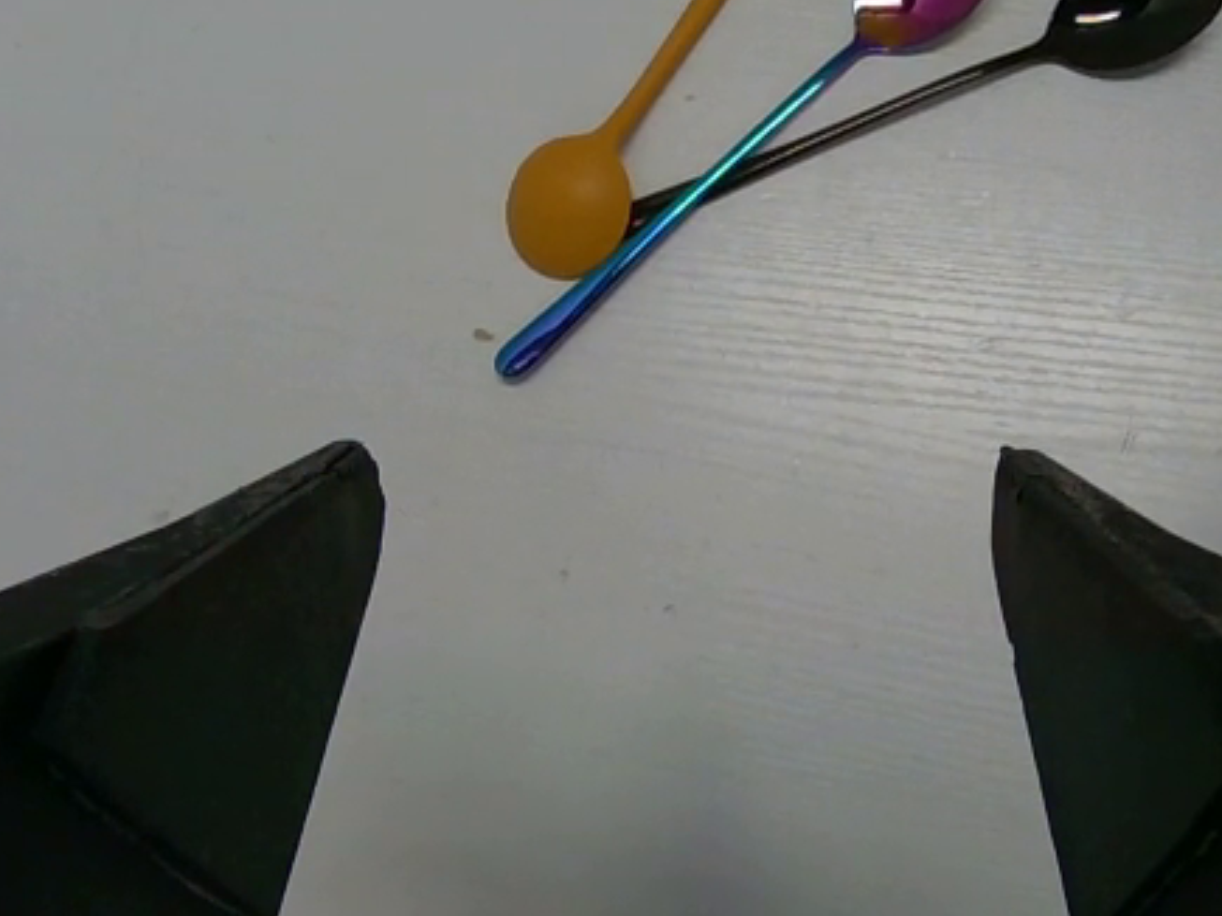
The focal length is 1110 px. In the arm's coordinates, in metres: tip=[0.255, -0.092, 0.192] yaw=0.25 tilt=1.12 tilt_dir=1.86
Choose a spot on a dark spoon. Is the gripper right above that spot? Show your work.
Dark spoon: at (1094, 15)
Where the gripper would land: (760, 547)
Offset right in the picture ≈ 0.102 m
Offset up in the picture ≈ 0.154 m
Picture right, in the arm's axes = (cos(yaw), sin(yaw)) = (cos(0.25), sin(0.25)) = (0.969, 0.247)
Picture up, in the arm's axes = (-sin(yaw), cos(yaw)) = (-0.247, 0.969)
Move = offset right × picture right + offset up × picture up = 0.102 × (0.969, 0.247) + 0.154 × (-0.247, 0.969) = (0.061, 0.174) m
Target = tip + move = (0.255, -0.092) + (0.061, 0.174) = (0.316, 0.082) m
Length of the move = √(0.061² + 0.174²) = 0.184 m
Lined up (within 0.02 m)? 0.184 ≥ 0.02, so no
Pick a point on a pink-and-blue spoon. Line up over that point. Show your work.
Pink-and-blue spoon: at (813, 80)
Where the gripper would land: (760, 547)
Offset right in the picture ≈ 0.017 m
Offset up in the picture ≈ 0.145 m
Picture right, in the arm's axes = (cos(yaw), sin(yaw)) = (cos(0.25), sin(0.25)) = (0.969, 0.247)
Picture up, in the arm's axes = (-sin(yaw), cos(yaw)) = (-0.247, 0.969)
Move = offset right × picture right + offset up × picture up = 0.017 × (0.969, 0.247) + 0.145 × (-0.247, 0.969) = (-0.019, 0.145) m
Target = tip + move = (0.255, -0.092) + (-0.019, 0.145) = (0.236, 0.053) m
Length of the move = √((-0.019)² + 0.145²) = 0.146 m
Already lined up (within 0.02 m)? 0.146 ≥ 0.02, so no
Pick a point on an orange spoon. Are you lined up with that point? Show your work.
Orange spoon: at (658, 85)
Where the gripper would land: (760, 547)
Offset right in the picture ≈ -0.032 m
Offset up in the picture ≈ 0.146 m
Picture right, in the arm's axes = (cos(yaw), sin(yaw)) = (cos(0.25), sin(0.25)) = (0.969, 0.247)
Picture up, in the arm's axes = (-sin(yaw), cos(yaw)) = (-0.247, 0.969)
Move = offset right × picture right + offset up × picture up = -0.032 × (0.969, 0.247) + 0.146 × (-0.247, 0.969) = (-0.067, 0.134) m
Target = tip + move = (0.255, -0.092) + (-0.067, 0.134) = (0.188, 0.042) m
Length of the move = √((-0.067)² + 0.134²) = 0.150 m
Lined up (within 0.02 m)? 0.150 ≥ 0.02, so no
